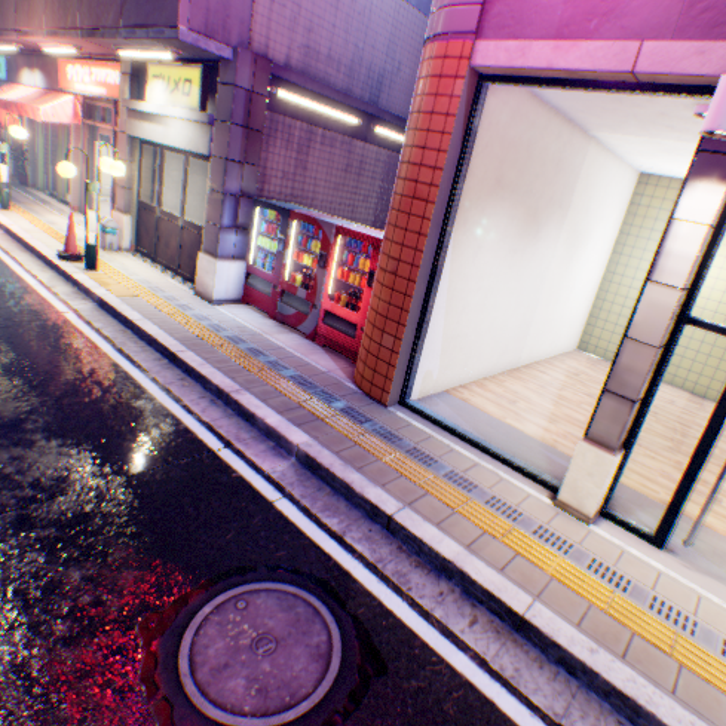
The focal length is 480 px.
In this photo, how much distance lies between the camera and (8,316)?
749cm

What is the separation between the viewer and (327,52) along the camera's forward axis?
9.04 metres

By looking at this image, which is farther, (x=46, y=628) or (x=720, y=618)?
(x=720, y=618)

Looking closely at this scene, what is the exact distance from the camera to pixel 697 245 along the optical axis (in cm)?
390

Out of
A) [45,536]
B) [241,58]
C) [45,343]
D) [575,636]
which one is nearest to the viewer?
[575,636]

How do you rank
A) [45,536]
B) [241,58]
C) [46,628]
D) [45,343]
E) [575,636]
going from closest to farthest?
1. [46,628]
2. [575,636]
3. [45,536]
4. [45,343]
5. [241,58]

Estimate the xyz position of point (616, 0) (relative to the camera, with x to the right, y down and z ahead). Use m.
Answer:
(2.30, -3.28, 4.04)

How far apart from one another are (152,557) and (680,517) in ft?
18.2

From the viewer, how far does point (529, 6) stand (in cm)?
457

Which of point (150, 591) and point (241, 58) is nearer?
point (150, 591)

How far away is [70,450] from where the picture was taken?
485 centimetres

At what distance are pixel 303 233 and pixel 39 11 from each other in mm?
8542

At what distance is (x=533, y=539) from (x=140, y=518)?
3.52 metres

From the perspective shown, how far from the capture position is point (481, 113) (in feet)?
18.3

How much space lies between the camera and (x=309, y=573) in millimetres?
3932

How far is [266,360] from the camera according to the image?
731cm

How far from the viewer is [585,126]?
283 inches

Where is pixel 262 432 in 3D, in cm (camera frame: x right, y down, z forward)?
(-116, 81, 571)

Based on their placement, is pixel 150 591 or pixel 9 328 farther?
pixel 9 328

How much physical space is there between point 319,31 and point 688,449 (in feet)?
32.1

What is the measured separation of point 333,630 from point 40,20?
13969mm

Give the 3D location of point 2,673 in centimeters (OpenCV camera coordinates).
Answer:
(-203, 175, 291)

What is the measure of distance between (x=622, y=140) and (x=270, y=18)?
20.6 ft
